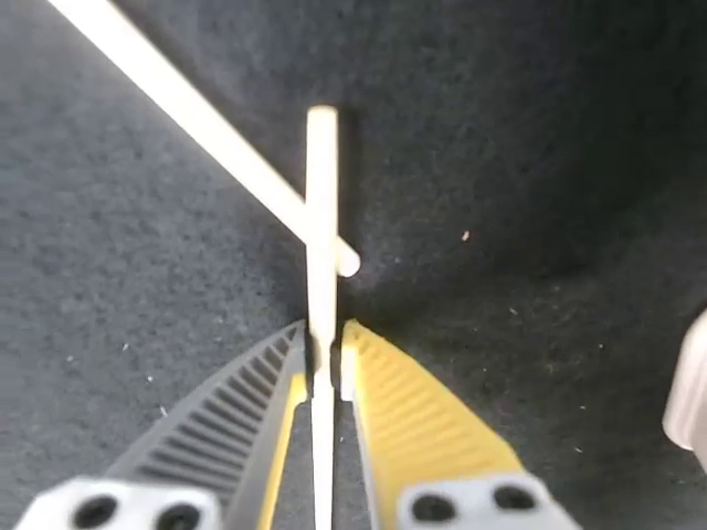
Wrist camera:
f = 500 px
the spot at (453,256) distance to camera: 4.4 inches
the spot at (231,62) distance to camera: 3.3 inches
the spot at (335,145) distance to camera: 3.6 inches
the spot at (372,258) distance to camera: 4.3 inches
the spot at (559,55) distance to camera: 3.3 inches
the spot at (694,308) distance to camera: 4.9 inches
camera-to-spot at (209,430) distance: 3.5 inches
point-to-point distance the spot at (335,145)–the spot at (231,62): 0.9 inches
